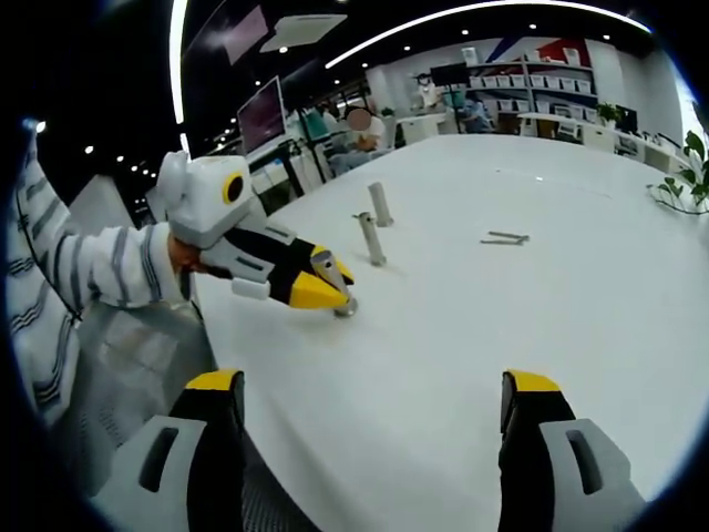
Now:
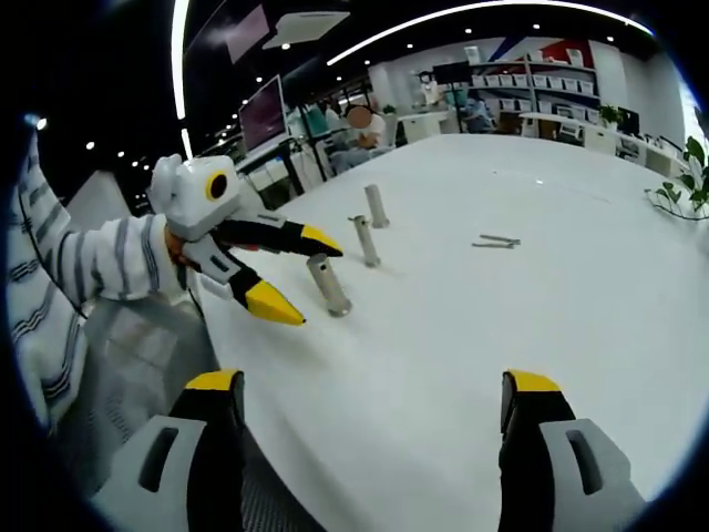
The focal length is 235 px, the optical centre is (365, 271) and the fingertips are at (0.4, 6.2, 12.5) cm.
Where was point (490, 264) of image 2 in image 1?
[496, 262]
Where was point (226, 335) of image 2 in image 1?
[226, 336]
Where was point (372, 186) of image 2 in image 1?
[376, 184]
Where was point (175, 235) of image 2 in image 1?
[183, 243]
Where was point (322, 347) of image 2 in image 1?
[327, 347]
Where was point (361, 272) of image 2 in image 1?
[367, 271]
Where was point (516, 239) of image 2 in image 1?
[525, 236]
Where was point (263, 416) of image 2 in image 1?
[262, 417]
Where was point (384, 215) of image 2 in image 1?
[389, 214]
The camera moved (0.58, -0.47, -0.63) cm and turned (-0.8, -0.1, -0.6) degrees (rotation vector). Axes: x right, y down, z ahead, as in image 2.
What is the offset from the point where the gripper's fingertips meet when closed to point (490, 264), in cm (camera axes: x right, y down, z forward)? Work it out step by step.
In image 1: (496, 262)
Lens distortion: too large to triangulate
Depth by eye ≈ 22.7 cm
Right of the camera ≈ 13.3 cm
Down from the camera ≈ -0.7 cm
From the fingertips = (right, down, depth) - fingertips = (13.3, -0.7, 22.7) - (0.4, 6.2, 12.5) = (12.9, -6.9, 10.2) cm
Would the fingertips close on that exact spot? no
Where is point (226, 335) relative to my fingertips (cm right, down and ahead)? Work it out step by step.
In image 1: (226, 336)
Lens distortion: too large to triangulate
Depth by eye ≈ 25.4 cm
Right of the camera ≈ -17.7 cm
Down from the camera ≈ 8.2 cm
From the fingertips = (right, down, depth) - fingertips = (-17.7, 8.2, 25.4) - (0.4, 6.2, 12.5) = (-18.1, 2.0, 12.9) cm
Would the fingertips close on that exact spot? no
